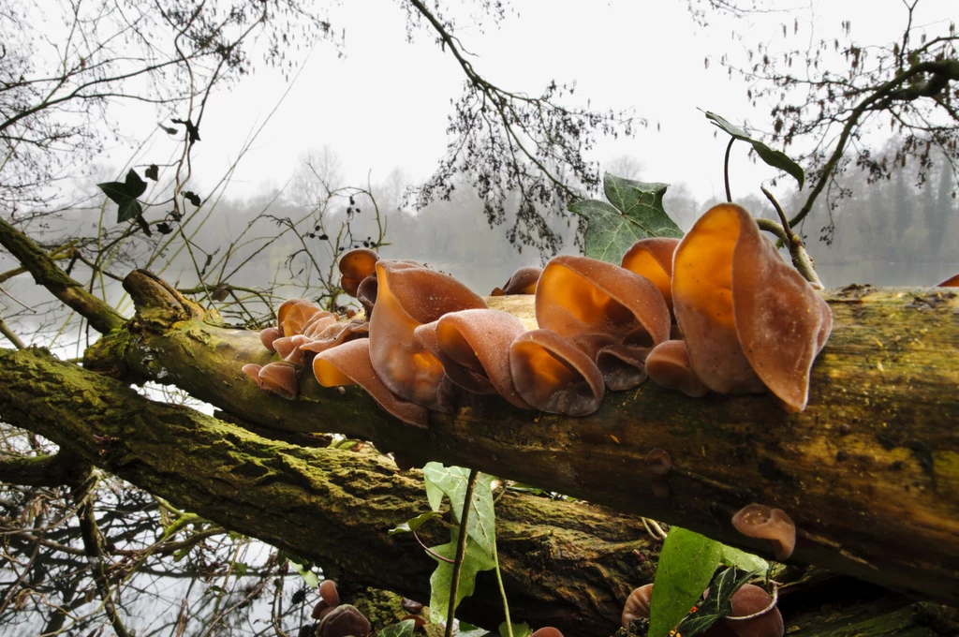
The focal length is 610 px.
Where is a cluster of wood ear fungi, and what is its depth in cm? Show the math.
Location: (574, 333)
Edges: (243, 367), (829, 310)
Size in pixels = sqrt((829 - 243)^2 + (367 - 310)^2) = 589 px
Physical size: about 20.0 cm
Distance = focal length * physical size / size in pixels = 610 * 20.0 / 589 = 20.7 cm
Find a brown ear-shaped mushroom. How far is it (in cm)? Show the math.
Location: (745, 309)
Edges: (700, 219), (795, 408)
Size in pixels = sqrt((795 - 700)^2 + (408 - 219)^2) = 212 px
Physical size: about 6.0 cm
Distance = focal length * physical size / size in pixels = 610 * 6.0 / 212 = 17.3 cm
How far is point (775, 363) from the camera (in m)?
0.169
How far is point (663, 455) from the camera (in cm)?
20.2
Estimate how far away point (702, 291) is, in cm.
18.0
